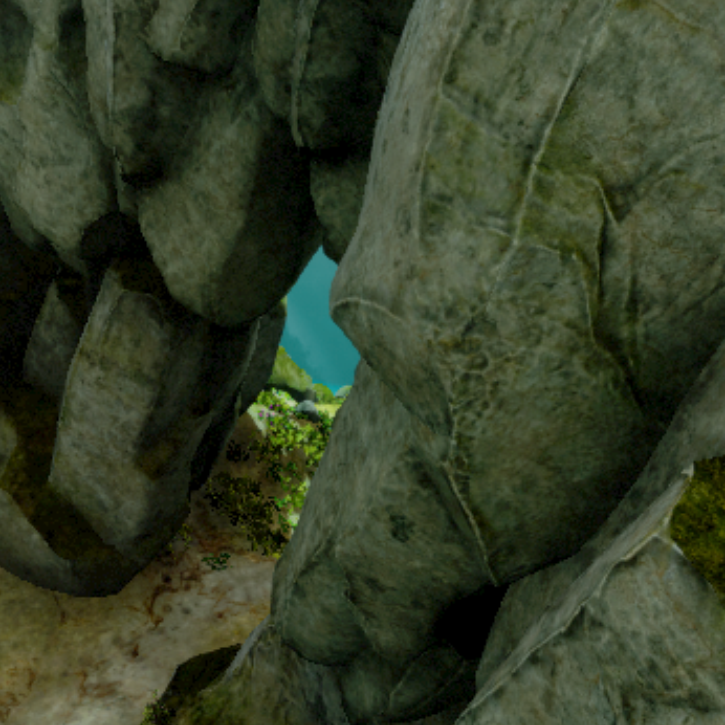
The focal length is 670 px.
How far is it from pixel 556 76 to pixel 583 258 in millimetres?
817

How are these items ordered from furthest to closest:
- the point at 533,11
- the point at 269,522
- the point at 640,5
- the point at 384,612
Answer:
the point at 269,522 → the point at 384,612 → the point at 533,11 → the point at 640,5

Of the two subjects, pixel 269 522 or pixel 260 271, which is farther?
pixel 269 522

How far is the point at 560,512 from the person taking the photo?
3928 millimetres

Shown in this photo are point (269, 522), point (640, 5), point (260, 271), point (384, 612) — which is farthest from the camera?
point (269, 522)

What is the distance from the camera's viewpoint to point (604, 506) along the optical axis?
3961 mm

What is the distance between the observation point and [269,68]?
22.9 ft

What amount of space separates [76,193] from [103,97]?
82.6 inches

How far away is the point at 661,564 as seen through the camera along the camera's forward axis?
8.57 feet

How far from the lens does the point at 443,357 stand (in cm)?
340

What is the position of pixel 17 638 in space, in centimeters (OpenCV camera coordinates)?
(-671, 534, 1258)

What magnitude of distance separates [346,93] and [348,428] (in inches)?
121

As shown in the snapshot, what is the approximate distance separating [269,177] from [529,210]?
5902mm

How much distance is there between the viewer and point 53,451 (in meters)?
13.4

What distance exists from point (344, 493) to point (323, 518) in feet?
1.73

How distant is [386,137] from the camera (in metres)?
3.94

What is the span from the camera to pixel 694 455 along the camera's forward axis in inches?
134

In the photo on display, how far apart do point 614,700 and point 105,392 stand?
1095 cm

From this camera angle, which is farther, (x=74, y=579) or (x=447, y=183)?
(x=74, y=579)

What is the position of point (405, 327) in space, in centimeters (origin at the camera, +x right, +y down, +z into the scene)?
(21, -18, 352)

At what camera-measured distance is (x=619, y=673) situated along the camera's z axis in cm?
279

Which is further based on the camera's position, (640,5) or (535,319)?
(535,319)

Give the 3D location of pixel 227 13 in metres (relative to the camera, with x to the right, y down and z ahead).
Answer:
(-1.52, -3.89, 7.39)
